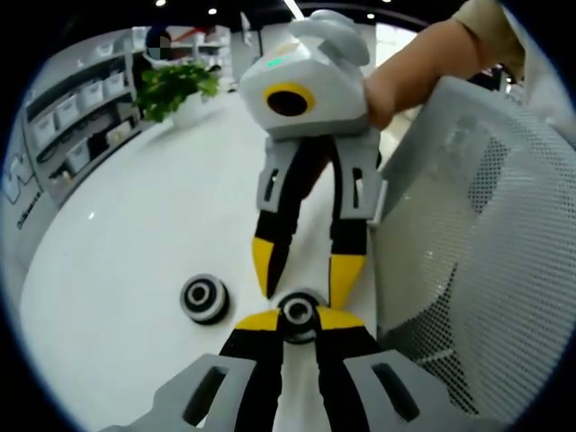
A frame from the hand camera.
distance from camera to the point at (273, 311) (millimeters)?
105 millimeters
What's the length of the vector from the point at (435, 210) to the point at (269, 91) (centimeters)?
17.6 centimeters
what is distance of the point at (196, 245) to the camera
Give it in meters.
0.191 meters
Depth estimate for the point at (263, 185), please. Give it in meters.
0.150 meters
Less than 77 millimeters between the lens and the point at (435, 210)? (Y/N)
N
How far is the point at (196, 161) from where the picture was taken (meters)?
0.345 meters
